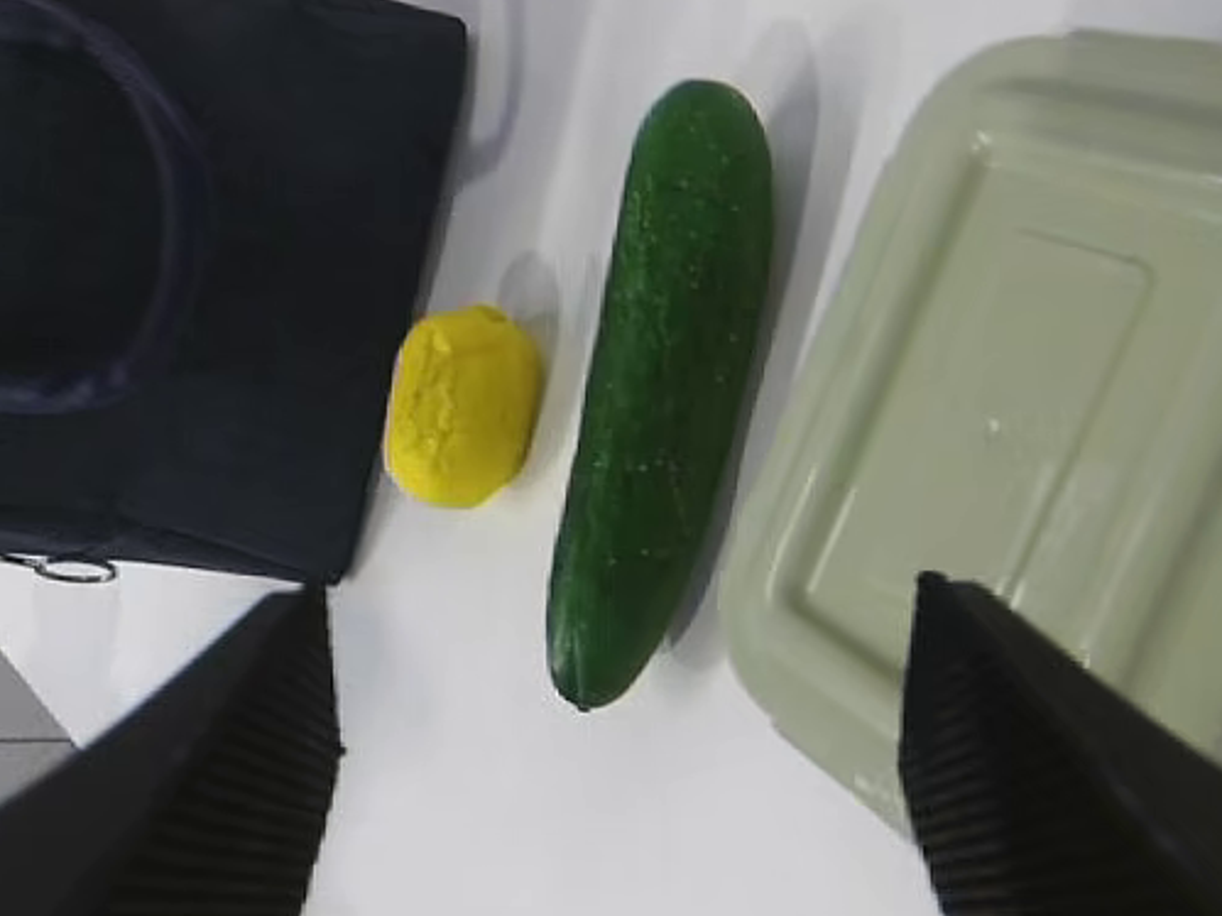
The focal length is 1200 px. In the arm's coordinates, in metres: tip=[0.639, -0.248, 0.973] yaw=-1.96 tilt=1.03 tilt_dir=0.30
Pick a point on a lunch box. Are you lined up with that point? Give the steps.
Lunch box: pixel (1064, 402)
Where the gripper would land if it went straight down: (1219, 712)
Gap right in the picture ≈ 0.004 m
Gap up in the picture ≈ 0.048 m
Picture right, in the arm's axes = (cos(yaw), sin(yaw)) = (cos(-1.96), sin(-1.96)) = (-0.379, -0.925)
Picture up, in the arm's axes = (-sin(yaw), cos(yaw)) = (0.925, -0.379)
Move = gap right × picture right + gap up × picture up = 0.004 × (-0.379, -0.925) + 0.048 × (0.925, -0.379) = (0.043, -0.022) m
Goal = tip + move = (0.639, -0.248) + (0.043, -0.022) = (0.682, -0.270) m
Length of the move = √(0.043² + (-0.022)²) = 0.048 m
Lined up (within 0.02 m)? 0.048 ≥ 0.02, so no
